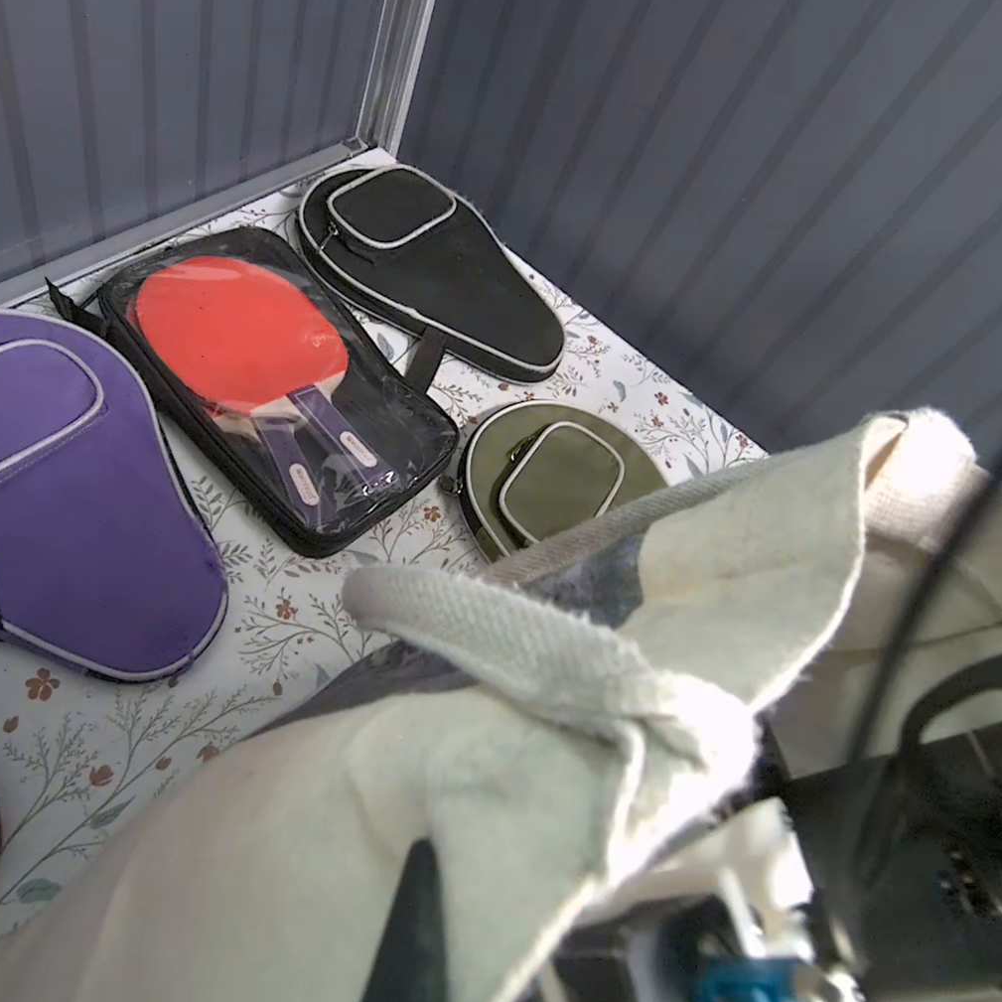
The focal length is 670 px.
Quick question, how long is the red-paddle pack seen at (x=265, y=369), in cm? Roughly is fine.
27 centimetres
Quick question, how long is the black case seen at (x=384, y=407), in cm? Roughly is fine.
28 centimetres
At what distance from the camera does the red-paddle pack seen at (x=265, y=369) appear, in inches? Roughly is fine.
20 inches
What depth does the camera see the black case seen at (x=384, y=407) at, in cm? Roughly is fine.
53 centimetres
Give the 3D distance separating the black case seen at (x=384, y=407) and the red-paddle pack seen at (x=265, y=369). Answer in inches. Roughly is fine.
4 inches
